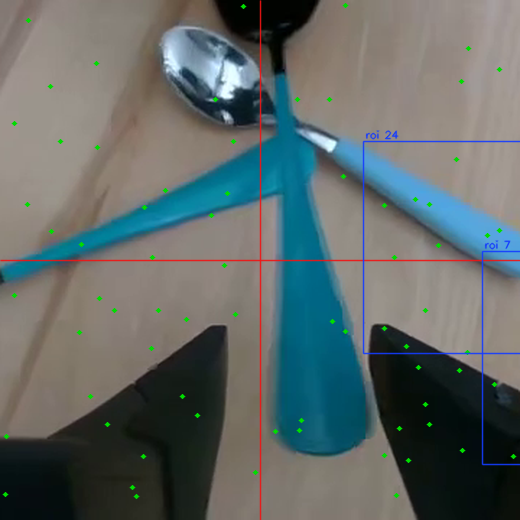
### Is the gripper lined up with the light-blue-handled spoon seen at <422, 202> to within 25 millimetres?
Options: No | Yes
No

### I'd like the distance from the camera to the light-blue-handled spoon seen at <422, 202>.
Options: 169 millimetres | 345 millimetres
169 millimetres

